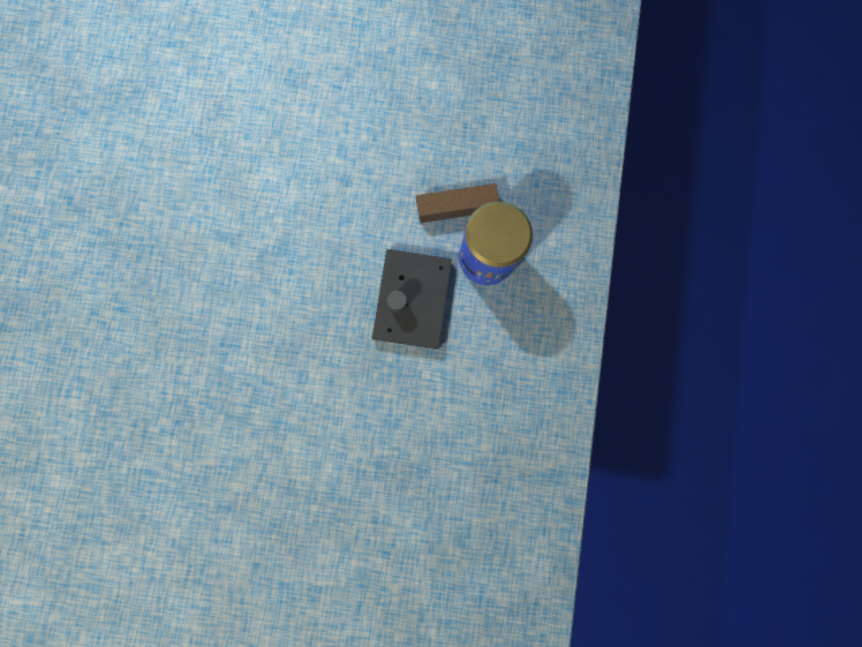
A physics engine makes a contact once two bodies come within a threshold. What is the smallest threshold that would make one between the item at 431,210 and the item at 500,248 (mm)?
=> 23
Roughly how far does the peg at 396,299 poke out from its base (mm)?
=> 29
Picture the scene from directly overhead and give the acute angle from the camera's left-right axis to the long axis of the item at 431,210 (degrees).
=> 9
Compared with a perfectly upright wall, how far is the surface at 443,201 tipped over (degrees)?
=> 90
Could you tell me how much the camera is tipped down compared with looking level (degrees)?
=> 83
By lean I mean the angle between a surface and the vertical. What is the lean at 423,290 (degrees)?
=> 90
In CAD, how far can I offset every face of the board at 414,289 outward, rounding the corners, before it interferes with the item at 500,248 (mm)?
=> 10
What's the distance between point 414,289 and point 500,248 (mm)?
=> 135
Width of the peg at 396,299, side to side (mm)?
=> 23
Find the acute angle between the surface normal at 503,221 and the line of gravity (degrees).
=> 0
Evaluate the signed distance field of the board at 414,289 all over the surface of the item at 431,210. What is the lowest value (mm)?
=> 45
